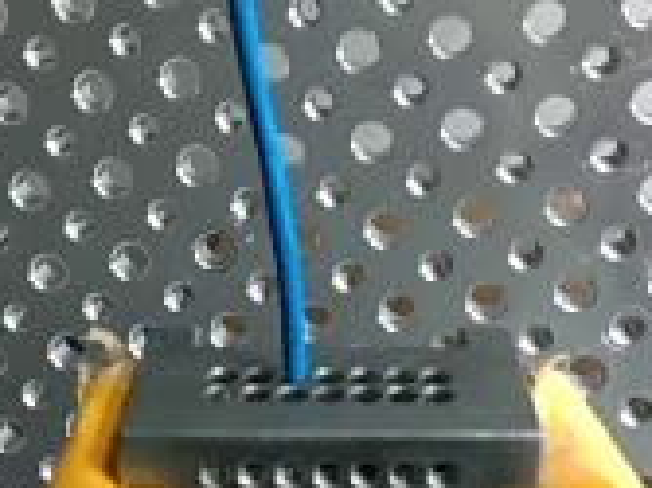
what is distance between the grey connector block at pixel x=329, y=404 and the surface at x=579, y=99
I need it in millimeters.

153 millimeters

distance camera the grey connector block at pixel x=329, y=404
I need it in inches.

5 inches

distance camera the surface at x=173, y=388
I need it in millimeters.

119 millimeters

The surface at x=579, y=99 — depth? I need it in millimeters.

252 millimeters

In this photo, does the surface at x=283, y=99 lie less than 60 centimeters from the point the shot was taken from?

Yes

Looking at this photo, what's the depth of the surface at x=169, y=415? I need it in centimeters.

11 centimeters

